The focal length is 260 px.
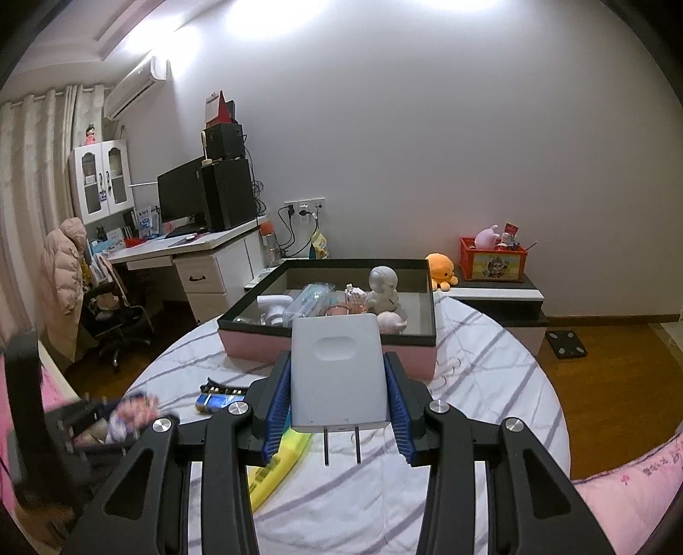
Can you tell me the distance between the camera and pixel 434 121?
1.039m

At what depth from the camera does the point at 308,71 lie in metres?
1.053

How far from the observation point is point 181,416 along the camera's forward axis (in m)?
0.241

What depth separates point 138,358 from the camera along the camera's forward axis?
4.702 feet

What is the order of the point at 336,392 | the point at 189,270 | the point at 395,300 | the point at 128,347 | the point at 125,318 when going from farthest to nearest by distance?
the point at 128,347
the point at 125,318
the point at 189,270
the point at 395,300
the point at 336,392

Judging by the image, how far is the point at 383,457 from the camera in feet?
0.627

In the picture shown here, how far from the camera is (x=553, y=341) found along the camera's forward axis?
44.88 inches

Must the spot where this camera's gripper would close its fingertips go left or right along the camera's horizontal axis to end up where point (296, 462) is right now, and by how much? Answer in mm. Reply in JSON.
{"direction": "left", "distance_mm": 36}

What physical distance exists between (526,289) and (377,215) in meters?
0.844

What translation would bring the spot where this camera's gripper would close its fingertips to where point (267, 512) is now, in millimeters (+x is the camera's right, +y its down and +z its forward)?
(-55, 137, 18)

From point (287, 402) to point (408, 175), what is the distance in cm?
133.4

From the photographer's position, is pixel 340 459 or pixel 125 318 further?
pixel 125 318

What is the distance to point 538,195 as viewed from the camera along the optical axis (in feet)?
3.373

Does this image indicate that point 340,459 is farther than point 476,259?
No

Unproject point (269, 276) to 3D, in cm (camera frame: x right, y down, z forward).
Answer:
(-11.9, -2.8, 45.9)

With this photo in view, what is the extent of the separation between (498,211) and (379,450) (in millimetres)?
1366

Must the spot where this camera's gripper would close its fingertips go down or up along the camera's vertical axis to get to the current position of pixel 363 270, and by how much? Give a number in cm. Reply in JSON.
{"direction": "up", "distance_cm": 7.8}

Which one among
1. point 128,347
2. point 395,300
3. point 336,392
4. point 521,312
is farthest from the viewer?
point 128,347

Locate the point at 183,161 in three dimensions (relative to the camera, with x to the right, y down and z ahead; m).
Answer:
(-1.102, -0.943, 1.490)

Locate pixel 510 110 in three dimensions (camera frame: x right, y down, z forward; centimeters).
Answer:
(89.1, -93.0, 87.7)

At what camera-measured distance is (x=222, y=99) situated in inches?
40.20

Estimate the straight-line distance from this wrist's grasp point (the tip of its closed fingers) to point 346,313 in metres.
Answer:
0.206

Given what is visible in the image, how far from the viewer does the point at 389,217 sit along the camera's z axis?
4.363 ft

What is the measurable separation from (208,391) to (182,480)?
249 mm

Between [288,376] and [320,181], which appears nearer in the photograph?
[288,376]

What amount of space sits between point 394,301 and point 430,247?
1.059 meters

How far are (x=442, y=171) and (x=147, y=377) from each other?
1.379 m
